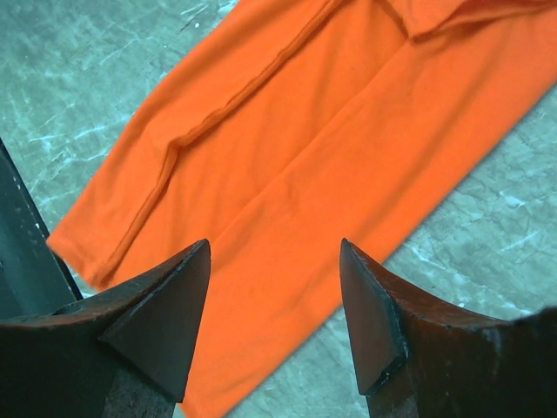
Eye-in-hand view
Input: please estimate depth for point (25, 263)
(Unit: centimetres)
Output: The z-distance from the camera to point (25, 263) is 35.8 centimetres.
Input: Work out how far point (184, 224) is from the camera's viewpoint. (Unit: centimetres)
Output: The estimated depth of point (184, 224) from the camera is 30.8 centimetres.
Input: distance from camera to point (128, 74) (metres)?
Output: Looking through the camera, point (128, 74) is about 0.340 metres away.
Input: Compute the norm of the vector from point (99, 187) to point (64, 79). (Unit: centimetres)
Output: Point (99, 187) and point (64, 79) are 13.3 centimetres apart.
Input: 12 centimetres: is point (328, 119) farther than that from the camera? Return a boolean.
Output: true
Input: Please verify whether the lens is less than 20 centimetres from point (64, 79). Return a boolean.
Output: false
